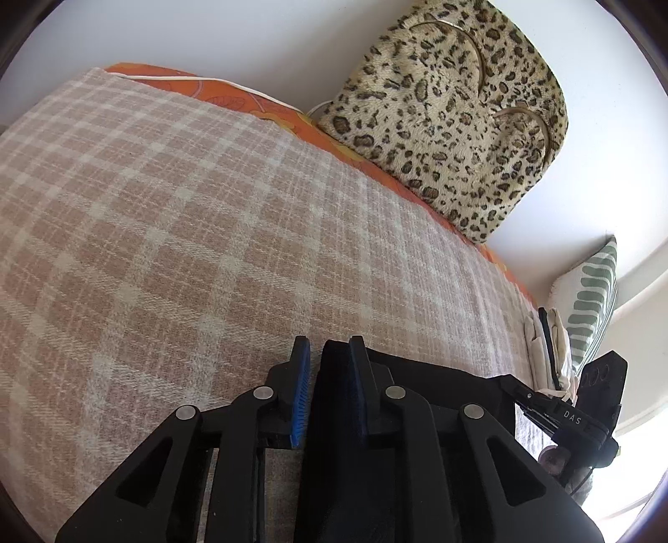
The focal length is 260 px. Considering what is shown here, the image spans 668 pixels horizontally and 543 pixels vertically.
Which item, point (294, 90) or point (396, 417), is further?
point (294, 90)

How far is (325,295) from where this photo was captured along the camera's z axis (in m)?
0.17

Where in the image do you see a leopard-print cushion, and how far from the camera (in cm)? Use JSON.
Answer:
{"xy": [451, 109], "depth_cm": 27.5}

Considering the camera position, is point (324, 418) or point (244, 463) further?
point (324, 418)

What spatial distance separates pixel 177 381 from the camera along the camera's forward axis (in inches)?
3.76

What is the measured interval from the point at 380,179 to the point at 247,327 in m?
0.26

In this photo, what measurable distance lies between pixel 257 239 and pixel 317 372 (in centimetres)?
9.0

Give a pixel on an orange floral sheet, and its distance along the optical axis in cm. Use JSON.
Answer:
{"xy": [234, 96], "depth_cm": 23.9}

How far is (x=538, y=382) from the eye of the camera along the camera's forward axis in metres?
0.31

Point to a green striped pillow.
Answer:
(592, 301)

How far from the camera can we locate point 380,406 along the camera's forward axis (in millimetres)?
71

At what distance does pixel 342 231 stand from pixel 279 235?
0.199 feet

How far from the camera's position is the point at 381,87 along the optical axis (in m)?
0.26

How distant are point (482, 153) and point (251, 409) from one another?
433 millimetres

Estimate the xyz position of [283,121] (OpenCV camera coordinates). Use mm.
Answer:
(-56, -188, 264)

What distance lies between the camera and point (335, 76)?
0.29 metres

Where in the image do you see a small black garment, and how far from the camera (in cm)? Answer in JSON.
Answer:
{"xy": [442, 376], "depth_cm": 16.8}

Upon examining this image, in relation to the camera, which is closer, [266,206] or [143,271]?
[143,271]

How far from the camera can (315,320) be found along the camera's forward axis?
0.15 metres

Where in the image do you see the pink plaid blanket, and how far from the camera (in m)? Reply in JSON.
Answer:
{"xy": [188, 233], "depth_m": 0.133}

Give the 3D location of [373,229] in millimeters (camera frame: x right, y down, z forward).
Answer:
(41, -45, 234)

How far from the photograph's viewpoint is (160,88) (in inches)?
7.09
